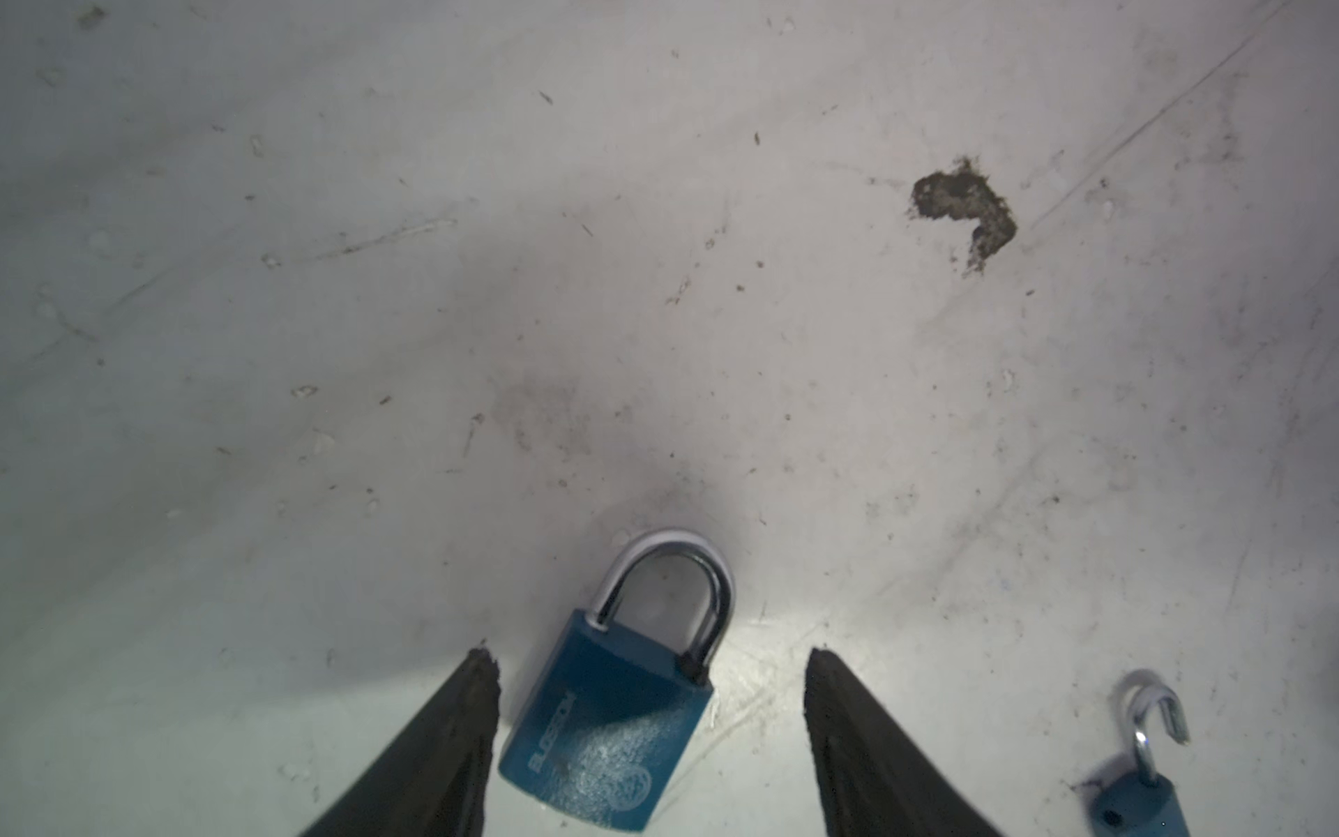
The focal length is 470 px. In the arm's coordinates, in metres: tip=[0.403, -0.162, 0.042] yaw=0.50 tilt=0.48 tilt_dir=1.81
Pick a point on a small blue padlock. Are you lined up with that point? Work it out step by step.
Small blue padlock: pixel (621, 695)
Spot straight below the gripper: (646, 656)
Error right in the picture: about -0.005 m
Error up in the picture: about -0.007 m
Picture right, in the arm's axes = (cos(yaw), sin(yaw)) = (cos(0.50), sin(0.50)) = (0.878, 0.479)
Picture up, in the arm's axes = (-sin(yaw), cos(yaw)) = (-0.479, 0.878)
Move = error right * picture right + error up * picture up = -0.005 * (0.878, 0.479) + (-0.007) * (-0.479, 0.878) = (-0.001, -0.009) m
Goal = tip + move = (0.403, -0.162) + (-0.001, -0.009) = (0.402, -0.171) m
Length of the move = sqrt((-0.001)^2 + (-0.009)^2) = 0.009 m
Lined up (within 0.02 m)? 0.009 < 0.02, so yes
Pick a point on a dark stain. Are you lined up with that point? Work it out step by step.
Dark stain: pixel (955, 196)
Spot straight below the gripper: (646, 656)
Error right in the picture: about 0.083 m
Error up in the picture: about 0.105 m
Picture right, in the arm's axes = (cos(yaw), sin(yaw)) = (cos(0.50), sin(0.50)) = (0.878, 0.479)
Picture up, in the arm's axes = (-sin(yaw), cos(yaw)) = (-0.479, 0.878)
Move = error right * picture right + error up * picture up = 0.083 * (0.878, 0.479) + 0.105 * (-0.479, 0.878) = (0.023, 0.132) m
Goal = tip + move = (0.403, -0.162) + (0.023, 0.132) = (0.426, -0.030) m
Length of the move = sqrt(0.023^2 + 0.132^2) = 0.134 m
Lined up (within 0.02 m)? 0.134 >= 0.02, so no
